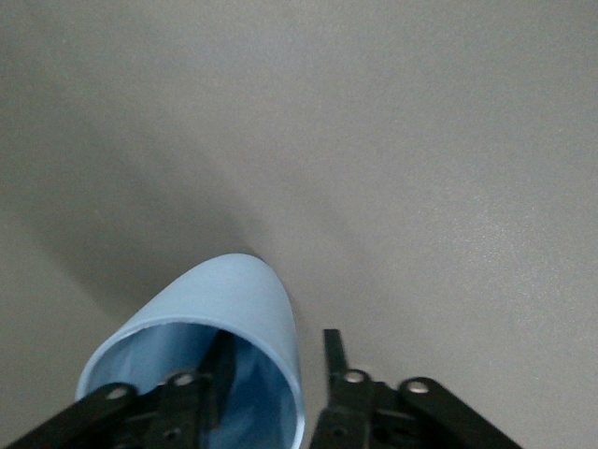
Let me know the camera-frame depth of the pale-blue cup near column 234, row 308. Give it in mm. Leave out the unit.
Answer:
135
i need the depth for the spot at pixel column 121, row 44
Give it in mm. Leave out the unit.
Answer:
193
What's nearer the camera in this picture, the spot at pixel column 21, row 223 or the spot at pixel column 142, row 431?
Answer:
spot at pixel column 142, row 431
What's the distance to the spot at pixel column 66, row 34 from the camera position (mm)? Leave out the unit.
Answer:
191
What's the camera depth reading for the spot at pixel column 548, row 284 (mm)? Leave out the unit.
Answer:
226
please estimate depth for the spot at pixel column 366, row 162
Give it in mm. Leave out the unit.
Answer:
208
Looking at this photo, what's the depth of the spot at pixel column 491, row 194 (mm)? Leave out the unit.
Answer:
213
